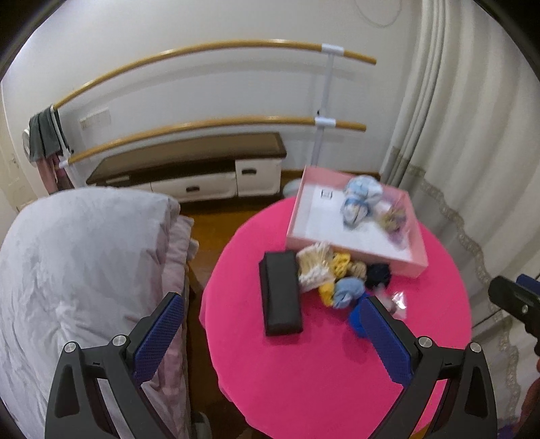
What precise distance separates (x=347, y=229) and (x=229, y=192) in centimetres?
102.9

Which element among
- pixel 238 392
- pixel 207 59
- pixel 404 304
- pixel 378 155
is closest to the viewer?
pixel 238 392

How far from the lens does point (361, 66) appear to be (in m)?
0.974

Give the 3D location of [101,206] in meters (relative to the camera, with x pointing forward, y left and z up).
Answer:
(0.429, 0.460, 0.073)

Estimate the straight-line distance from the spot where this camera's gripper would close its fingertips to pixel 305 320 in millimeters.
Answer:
199

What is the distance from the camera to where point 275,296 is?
303 millimetres

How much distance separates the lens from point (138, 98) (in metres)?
0.942

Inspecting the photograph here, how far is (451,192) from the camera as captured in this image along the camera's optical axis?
0.940 m

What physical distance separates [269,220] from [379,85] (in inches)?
55.39

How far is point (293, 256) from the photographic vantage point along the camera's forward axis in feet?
1.133

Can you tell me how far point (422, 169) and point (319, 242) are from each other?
4.409 feet

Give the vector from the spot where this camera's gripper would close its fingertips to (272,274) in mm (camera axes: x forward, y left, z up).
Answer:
(194, 2, -27)

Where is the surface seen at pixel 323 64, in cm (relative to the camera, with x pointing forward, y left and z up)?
(97.1, -30.1, 102.7)

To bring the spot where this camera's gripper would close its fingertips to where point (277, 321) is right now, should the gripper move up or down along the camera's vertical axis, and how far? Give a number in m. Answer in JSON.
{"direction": "down", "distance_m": 0.086}

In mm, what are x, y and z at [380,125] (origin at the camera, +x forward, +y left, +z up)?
(1355, -826, 844)

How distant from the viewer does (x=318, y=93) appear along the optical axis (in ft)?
3.718

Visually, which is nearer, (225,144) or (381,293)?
(381,293)

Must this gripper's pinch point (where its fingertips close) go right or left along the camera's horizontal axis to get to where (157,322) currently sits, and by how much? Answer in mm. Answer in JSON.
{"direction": "left", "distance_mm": 51}

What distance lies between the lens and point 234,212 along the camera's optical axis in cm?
141.0

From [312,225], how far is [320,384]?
0.948ft

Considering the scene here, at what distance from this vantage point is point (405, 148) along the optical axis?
4.039ft

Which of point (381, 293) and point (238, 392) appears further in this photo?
point (381, 293)

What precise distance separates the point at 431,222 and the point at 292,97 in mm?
1224

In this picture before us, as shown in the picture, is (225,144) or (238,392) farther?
(225,144)

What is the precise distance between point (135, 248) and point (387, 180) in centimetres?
177.5

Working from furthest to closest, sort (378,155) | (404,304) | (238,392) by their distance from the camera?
(378,155) > (404,304) > (238,392)

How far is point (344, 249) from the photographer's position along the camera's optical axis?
34.9cm
